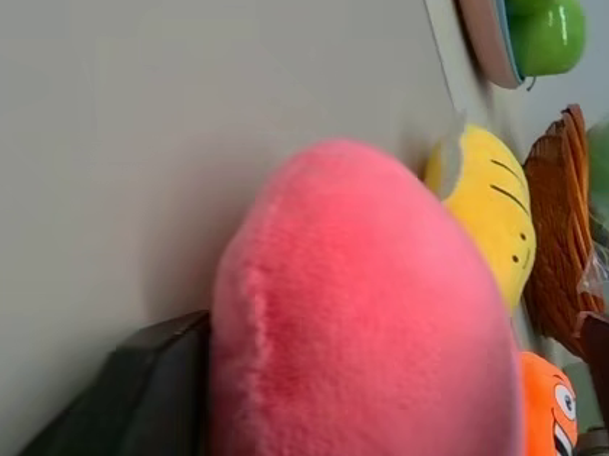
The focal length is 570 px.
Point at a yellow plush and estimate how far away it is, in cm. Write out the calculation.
Location: (474, 174)
Edges: (450, 139), (532, 263)
Apparent size = sqrt((532 - 450)^2 + (263 - 139)^2) = 149 px
True size ≈ 6.4 cm
Depth = focal length * true size / apparent size = 570 * 6.4 / 149 = 24.5 cm
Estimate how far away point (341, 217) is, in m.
0.089
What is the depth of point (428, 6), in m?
0.321
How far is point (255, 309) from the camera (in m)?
0.080
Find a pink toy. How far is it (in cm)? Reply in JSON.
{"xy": [369, 439], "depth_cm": 7.9}
